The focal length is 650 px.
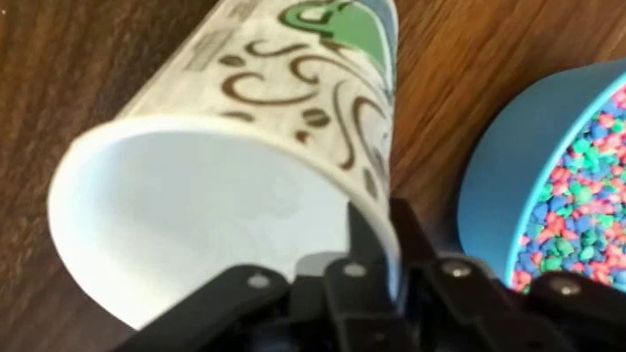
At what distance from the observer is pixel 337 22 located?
182 mm

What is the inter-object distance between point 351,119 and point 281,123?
0.02 meters

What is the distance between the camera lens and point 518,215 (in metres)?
0.28

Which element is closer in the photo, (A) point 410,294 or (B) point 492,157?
(A) point 410,294

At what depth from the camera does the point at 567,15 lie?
0.34 m

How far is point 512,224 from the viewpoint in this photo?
0.926 ft

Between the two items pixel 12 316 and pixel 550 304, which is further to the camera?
pixel 12 316

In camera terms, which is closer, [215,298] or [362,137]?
[215,298]

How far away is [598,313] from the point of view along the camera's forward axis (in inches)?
4.59

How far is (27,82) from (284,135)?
0.12 m

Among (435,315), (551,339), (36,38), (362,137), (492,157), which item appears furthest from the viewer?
(492,157)

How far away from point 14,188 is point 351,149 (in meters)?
0.14

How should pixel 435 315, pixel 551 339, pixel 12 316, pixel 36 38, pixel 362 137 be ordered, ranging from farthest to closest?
pixel 12 316, pixel 36 38, pixel 362 137, pixel 435 315, pixel 551 339

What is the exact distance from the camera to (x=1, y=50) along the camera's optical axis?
208mm

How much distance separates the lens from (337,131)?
0.14 meters

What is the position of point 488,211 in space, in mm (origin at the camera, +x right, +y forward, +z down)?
(79, 307, 16)

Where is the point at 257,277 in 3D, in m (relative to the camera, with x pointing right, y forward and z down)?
(-0.010, 0.120, 0.019)

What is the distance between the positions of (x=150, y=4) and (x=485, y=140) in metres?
0.18

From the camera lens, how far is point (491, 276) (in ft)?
0.43

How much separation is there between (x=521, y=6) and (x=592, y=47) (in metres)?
0.06

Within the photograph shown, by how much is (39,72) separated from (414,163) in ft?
0.60

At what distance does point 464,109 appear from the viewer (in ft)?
1.08

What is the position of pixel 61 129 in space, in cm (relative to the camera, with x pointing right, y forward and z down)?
(-9.0, 22.8, -1.7)
